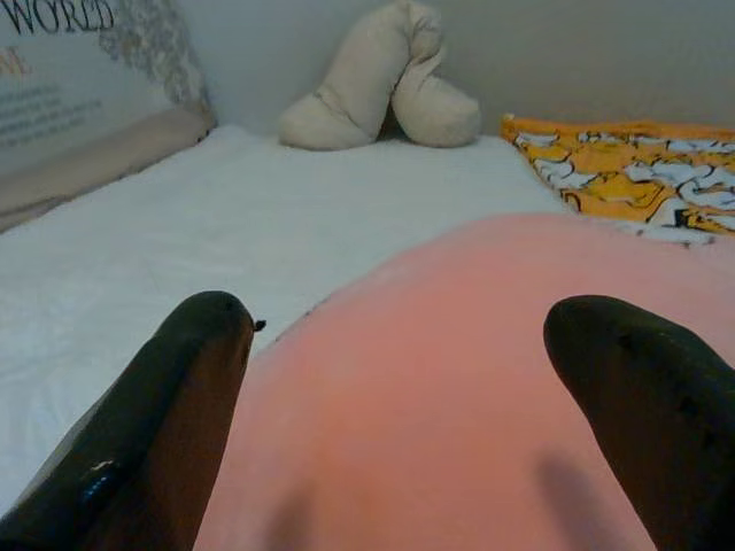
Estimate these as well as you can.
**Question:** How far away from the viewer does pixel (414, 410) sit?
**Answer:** 151 mm

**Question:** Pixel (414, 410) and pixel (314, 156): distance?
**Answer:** 903 mm

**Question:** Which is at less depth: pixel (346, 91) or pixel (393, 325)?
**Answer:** pixel (393, 325)

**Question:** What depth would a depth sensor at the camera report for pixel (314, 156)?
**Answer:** 997 mm

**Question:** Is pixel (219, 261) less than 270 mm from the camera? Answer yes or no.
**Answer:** no

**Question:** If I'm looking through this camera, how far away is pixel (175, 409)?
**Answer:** 64 mm

